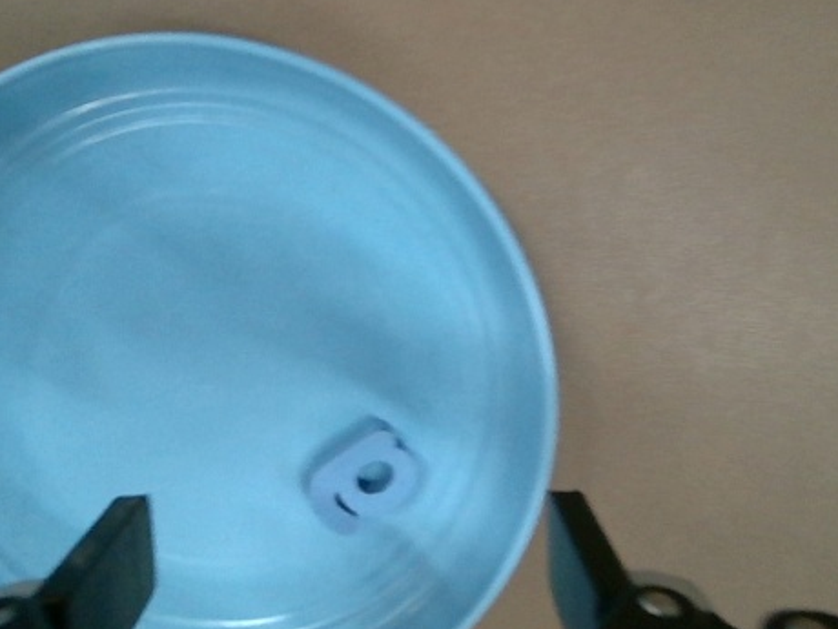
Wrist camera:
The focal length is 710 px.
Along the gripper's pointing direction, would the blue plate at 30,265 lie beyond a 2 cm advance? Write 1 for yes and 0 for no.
1

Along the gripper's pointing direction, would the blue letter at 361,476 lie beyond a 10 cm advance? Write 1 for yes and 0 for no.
0

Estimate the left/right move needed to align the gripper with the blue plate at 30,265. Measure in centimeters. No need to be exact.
My estimate is 9 cm to the left.

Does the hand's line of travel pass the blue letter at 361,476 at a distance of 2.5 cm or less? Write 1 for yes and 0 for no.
1

